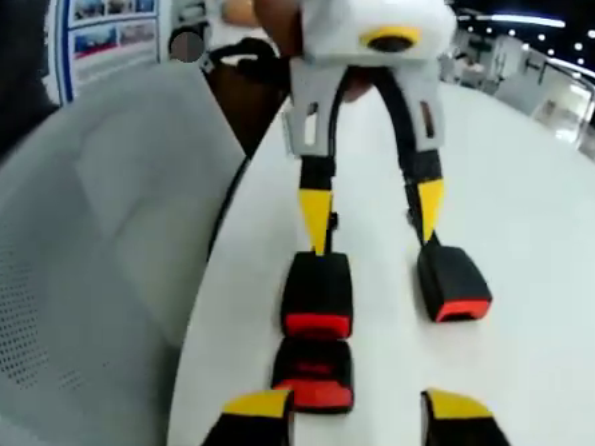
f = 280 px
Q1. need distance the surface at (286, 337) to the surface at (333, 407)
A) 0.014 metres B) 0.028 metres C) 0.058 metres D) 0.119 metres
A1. C)

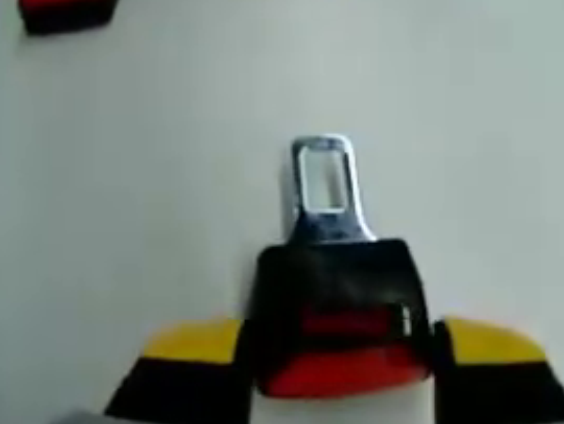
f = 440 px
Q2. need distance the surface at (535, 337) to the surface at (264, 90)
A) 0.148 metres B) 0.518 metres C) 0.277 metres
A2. A)

